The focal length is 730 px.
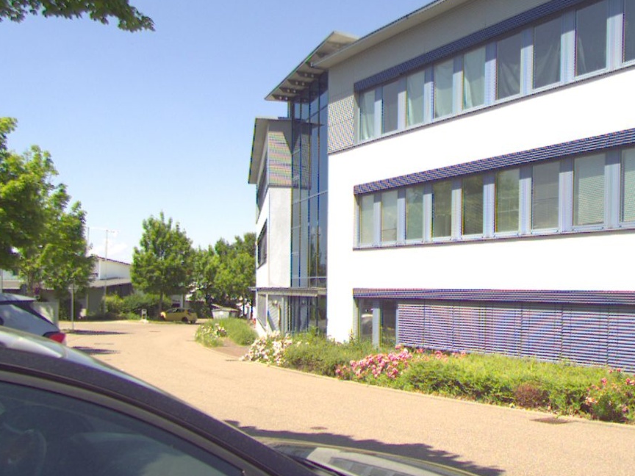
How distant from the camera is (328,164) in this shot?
2510 centimetres

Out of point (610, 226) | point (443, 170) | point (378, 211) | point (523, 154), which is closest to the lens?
point (610, 226)

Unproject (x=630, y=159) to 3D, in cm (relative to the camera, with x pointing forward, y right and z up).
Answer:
(1503, 652, 157)

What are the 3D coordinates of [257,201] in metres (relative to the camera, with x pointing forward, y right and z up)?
(51.77, -4.12, 2.38)

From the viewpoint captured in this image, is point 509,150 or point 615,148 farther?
point 509,150

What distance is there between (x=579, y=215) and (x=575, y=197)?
1.60ft

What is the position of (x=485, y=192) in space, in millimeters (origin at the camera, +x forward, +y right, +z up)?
(18613, 4314, 1111)

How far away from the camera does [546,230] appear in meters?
16.7

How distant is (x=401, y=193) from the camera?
860 inches

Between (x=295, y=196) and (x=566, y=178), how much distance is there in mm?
18054

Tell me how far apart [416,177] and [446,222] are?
1.52 m

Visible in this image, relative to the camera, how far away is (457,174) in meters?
19.7

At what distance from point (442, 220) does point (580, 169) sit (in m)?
5.04

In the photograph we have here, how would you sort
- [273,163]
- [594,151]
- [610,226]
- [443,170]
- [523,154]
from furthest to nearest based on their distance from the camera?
[273,163] → [443,170] → [523,154] → [594,151] → [610,226]

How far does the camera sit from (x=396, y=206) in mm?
22062

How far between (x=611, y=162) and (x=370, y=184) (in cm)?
890

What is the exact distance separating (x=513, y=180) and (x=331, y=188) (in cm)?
818

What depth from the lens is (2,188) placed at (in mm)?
22986

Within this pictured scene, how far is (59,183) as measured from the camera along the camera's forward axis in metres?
41.1

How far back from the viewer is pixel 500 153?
1813cm

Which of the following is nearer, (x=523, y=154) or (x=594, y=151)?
(x=594, y=151)

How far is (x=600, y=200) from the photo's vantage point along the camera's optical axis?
1580 centimetres

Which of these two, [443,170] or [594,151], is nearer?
[594,151]
